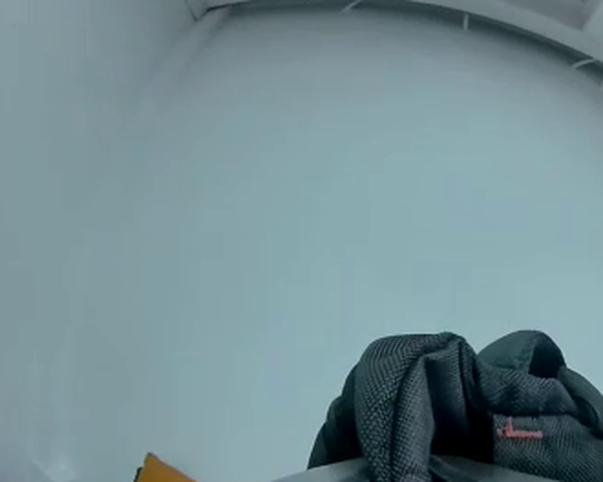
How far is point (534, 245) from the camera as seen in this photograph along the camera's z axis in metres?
0.619

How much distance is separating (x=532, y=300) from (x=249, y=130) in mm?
1081

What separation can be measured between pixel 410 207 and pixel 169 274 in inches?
30.27

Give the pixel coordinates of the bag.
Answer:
(541, 402)

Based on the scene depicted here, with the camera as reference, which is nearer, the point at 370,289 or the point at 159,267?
the point at 370,289

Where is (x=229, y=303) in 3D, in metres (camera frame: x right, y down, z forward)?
(-0.212, 0.172, 0.820)

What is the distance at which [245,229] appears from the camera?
89.1 cm

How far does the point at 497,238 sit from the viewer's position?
663 mm

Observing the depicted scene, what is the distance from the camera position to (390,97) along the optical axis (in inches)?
37.39

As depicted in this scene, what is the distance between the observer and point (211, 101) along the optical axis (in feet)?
3.838

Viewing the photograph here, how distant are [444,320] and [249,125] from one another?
933mm

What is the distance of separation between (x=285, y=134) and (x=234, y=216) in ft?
1.064

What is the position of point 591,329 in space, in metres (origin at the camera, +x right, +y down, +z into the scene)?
(0.812, 0.211, 0.467)

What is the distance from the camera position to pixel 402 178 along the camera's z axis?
0.816m

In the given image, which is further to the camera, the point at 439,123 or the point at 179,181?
the point at 179,181

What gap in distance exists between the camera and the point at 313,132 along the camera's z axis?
3.163ft

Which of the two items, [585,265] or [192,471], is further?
[192,471]

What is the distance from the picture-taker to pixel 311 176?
2.945ft
